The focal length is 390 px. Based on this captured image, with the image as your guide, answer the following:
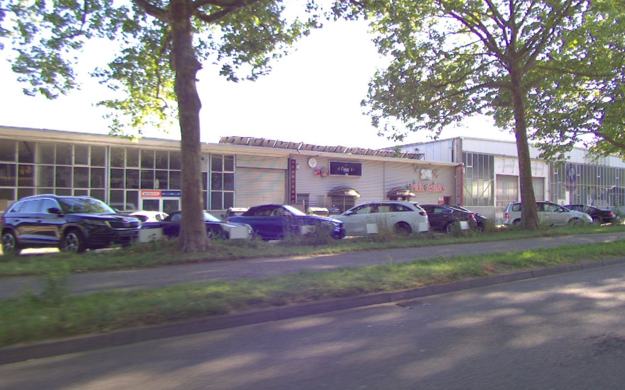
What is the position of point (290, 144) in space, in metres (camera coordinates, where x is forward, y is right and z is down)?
(26.76, -1.49, -3.34)

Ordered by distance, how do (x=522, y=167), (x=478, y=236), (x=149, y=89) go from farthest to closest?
(x=522, y=167)
(x=149, y=89)
(x=478, y=236)

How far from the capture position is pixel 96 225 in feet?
31.9

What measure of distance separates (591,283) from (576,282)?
27 centimetres

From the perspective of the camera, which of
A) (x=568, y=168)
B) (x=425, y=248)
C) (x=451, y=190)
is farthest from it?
(x=568, y=168)

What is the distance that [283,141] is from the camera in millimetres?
28143

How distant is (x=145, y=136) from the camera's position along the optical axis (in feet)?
73.7

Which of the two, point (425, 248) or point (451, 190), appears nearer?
point (425, 248)

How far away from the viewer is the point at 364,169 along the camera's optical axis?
3076 centimetres

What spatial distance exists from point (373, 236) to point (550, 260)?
436cm

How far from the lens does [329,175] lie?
29000 mm

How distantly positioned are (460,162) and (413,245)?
92.2 ft

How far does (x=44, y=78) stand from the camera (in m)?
12.9

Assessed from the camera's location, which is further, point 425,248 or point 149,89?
point 149,89

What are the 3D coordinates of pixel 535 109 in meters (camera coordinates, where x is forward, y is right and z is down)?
(24.41, 13.70, -5.06)

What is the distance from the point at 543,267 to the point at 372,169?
22.7m

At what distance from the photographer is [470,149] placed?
37646 mm

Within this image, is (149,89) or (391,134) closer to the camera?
(149,89)

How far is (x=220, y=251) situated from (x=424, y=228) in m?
8.00

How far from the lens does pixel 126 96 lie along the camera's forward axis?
14734 mm

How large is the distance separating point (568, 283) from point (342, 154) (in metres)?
23.2

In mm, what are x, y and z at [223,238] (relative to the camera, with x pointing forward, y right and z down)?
(9601, -2183, 1021)

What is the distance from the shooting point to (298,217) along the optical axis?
495 inches
